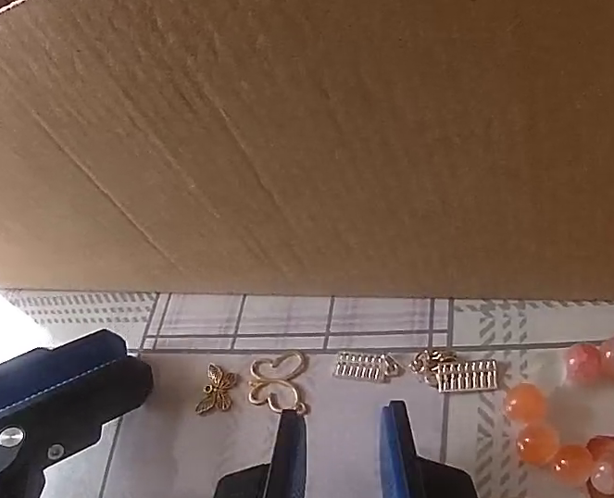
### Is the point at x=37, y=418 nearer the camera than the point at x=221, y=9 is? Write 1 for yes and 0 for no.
0

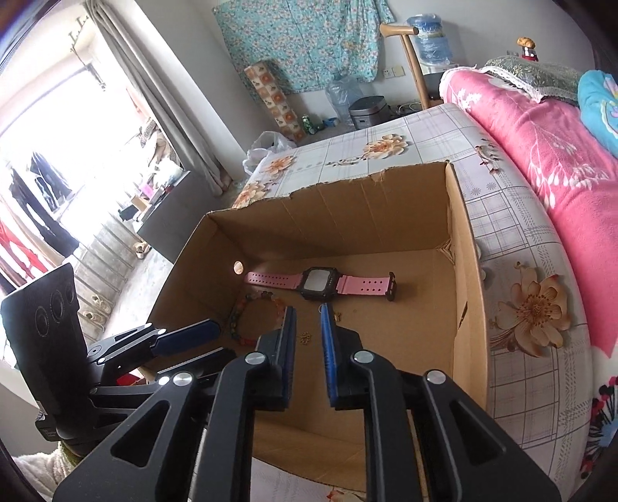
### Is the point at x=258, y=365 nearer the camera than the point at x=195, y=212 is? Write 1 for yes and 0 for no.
1

